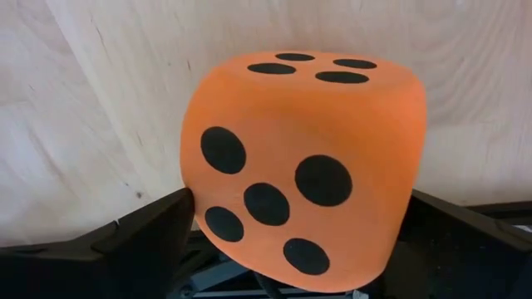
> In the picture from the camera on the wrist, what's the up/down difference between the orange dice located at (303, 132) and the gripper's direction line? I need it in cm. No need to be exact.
Up: 3 cm.
